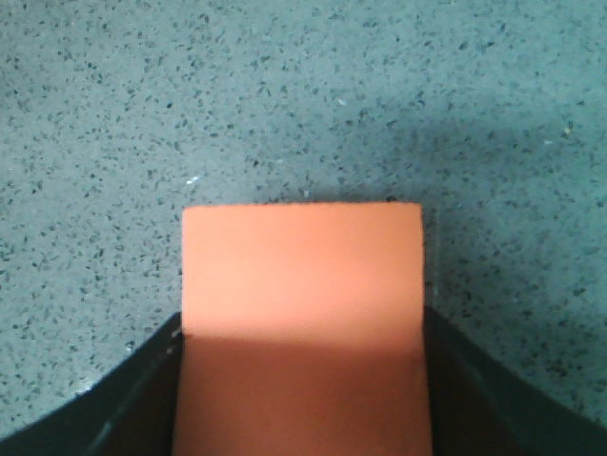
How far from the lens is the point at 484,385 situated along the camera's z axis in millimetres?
76

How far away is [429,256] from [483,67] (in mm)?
77

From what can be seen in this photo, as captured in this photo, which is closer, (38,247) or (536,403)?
(536,403)

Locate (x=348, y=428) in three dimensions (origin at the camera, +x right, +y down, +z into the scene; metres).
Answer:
(0.009, 0.038, 0.091)

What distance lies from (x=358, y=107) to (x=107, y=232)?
0.109m

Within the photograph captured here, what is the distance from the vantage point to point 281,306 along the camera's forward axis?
9.5cm

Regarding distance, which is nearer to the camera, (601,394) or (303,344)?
(303,344)

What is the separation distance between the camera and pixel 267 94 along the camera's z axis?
0.610 feet

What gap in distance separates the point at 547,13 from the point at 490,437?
17.7cm

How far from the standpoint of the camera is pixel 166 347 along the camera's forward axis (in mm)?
90

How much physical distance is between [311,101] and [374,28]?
4.0cm

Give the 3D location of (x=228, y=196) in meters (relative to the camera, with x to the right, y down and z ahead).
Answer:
(-0.029, -0.012, 0.181)

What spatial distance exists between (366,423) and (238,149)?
120 millimetres

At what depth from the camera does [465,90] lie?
0.594ft

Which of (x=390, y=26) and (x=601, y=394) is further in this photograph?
(x=390, y=26)

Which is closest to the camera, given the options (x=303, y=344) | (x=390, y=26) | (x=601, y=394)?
(x=303, y=344)

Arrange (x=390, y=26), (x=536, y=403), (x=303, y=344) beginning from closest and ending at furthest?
(x=536, y=403)
(x=303, y=344)
(x=390, y=26)

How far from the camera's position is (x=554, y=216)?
172mm

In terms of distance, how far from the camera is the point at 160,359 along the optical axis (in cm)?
8.6

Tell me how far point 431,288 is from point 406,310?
3.11 inches

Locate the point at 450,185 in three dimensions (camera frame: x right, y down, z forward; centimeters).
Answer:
(5.5, -1.6, 17.6)

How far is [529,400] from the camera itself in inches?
2.85

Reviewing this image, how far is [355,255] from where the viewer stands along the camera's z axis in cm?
9.7
